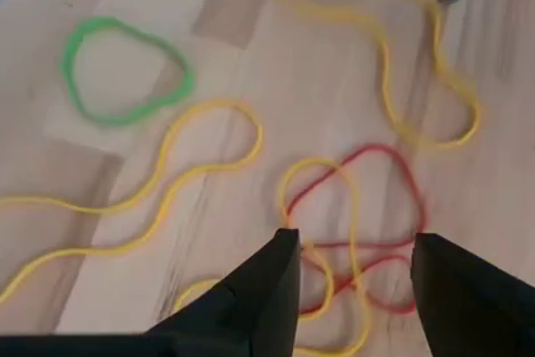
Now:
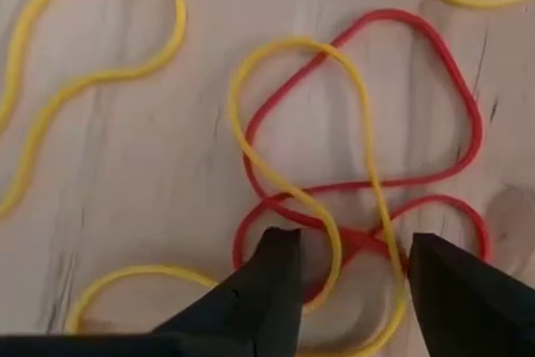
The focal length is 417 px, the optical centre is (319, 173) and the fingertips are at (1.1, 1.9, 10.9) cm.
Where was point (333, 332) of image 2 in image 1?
[323, 338]
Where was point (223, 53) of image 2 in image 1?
[279, 161]
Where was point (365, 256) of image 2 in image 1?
[347, 290]
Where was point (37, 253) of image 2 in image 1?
[160, 266]
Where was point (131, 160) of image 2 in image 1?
[219, 218]
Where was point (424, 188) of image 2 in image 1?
[391, 250]
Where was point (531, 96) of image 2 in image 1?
[459, 203]
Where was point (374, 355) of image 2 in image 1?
out of view
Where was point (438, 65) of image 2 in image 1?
[404, 180]
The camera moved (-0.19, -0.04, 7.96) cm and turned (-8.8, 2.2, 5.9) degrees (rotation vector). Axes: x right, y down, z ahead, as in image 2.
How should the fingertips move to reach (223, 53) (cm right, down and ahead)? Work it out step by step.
Match in image 1: (279, 161)
Lens distortion: small
With the camera's turn undone = (279, 161) rotated by (8.8, -2.2, -5.9) degrees = (258, 101)
Parallax in y = 101 − 53 = 48 px
Pixels from centre = 101 − 173 = -72 px
Depth = (focal length × move down − pixels from centre × move ahead) ÷ parallax = (417 × (-0.04) − (-72) × 7.96) ÷ 48 = (-16.68 − (-573.12)) ÷ 48 = 556.44 ÷ 48 = 11.6 cm
Right of the camera = (x − centre x) × depth ÷ focal length = (223 − 319) × 11.6 ÷ 417 = -2.7 cm
Down from the camera = (y − centre y) × depth ÷ focal length = (53 − 173) × 11.6 ÷ 417 = -3.3 cm
From the fingertips = (right, down, depth) − fingertips = (-2.7, -3.3, 11.6) − (1.1, 1.9, 10.9) = (-3.8, -5.2, 0.7) cm
Between the fingers? no
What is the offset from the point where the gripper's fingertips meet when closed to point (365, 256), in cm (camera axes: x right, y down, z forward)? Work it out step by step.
Match in image 1: (347, 290)
Lens distortion: small
With the camera's turn undone = (347, 290) rotated by (8.8, -2.2, -5.9) degrees = (339, 221)
Parallax in y = 221 − 256 = -35 px
Pixels from centre = 221 − 173 = 48 px
Depth = (focal length × move down − pixels from centre × move ahead) ÷ parallax = (417 × (-0.04) − 48 × 7.96) ÷ (-35) = (-16.68 − 382.08) ÷ (-35) = -398.76 ÷ (-35) = 11.4 cm
Right of the camera = (x − centre x) × depth ÷ focal length = (365 − 319) × 11.4 ÷ 417 = 1.3 cm
Down from the camera = (y − centre y) × depth ÷ focal length = (256 − 173) × 11.4 ÷ 417 = 2.3 cm
From the fingertips = (right, down, depth) − fingertips = (1.3, 2.3, 11.4) − (1.1, 1.9, 10.9) = (0.2, 0.4, 0.5) cm
Between the fingers? yes
